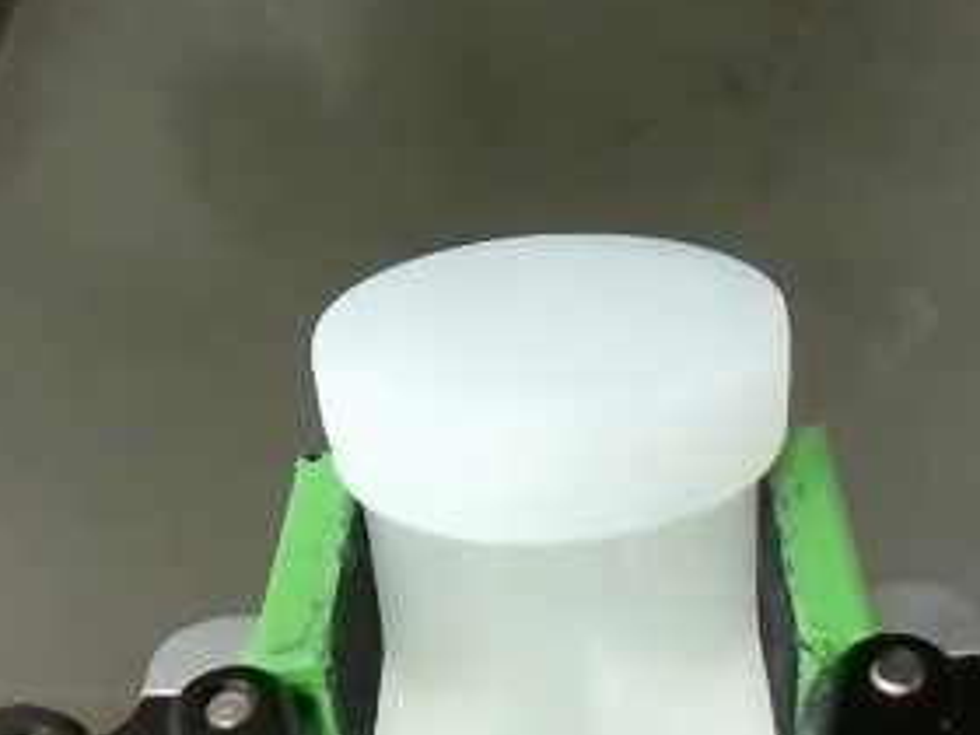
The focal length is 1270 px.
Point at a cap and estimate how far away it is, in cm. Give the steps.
Location: (547, 376)
Edges: (316, 390), (789, 390)
Apparent span = 789 - 316 = 473 px
Real span: about 5.0 cm
Depth = focal length * real span / apparent span = 1270 * 5.0 / 473 = 13.4 cm
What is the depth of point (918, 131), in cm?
19.6
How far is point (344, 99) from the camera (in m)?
0.20
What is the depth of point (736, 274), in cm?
14.3
